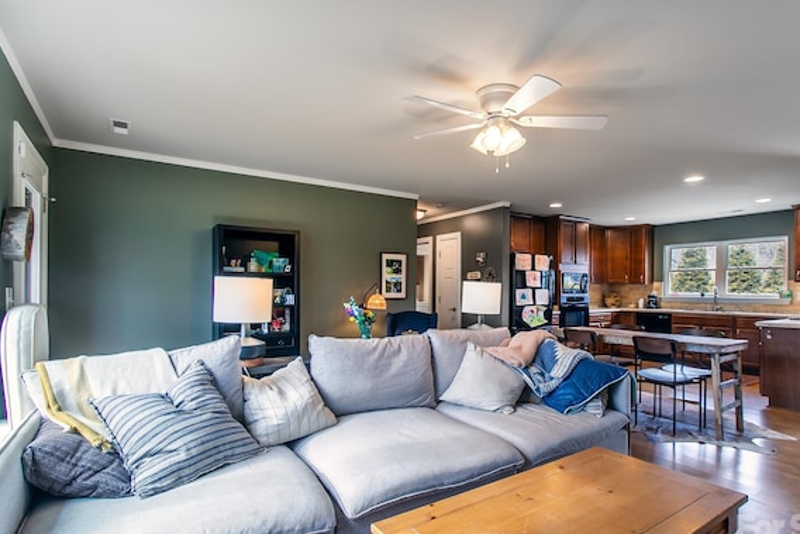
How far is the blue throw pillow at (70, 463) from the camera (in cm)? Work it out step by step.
Endpoints: (27, 444), (130, 495)
Actual span ≈ 40.9 cm
Span in the image = √((130 − 27)² + (495 − 444)²) = 115 px
Focal length ≈ 450 px
Depth = focal length × actual span / span in the image = 450 × 40.9 / 115 = 160.0 cm
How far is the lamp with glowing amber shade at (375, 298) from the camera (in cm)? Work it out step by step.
Endpoints: (374, 282), (374, 311)
Actual span ≈ 27.7 cm
Span in the image = 311 − 282 = 29 px
Depth = focal length × actual span / span in the image = 450 × 27.7 / 29 = 429.8 cm
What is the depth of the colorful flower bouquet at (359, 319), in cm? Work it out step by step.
Endpoints: (348, 299), (371, 337)
Actual span ≈ 32.2 cm
Span in the image = √((371 − 348)² + (337 − 299)²) = 44 px
Depth = focal length × actual span / span in the image = 450 × 32.2 / 44 = 329.3 cm
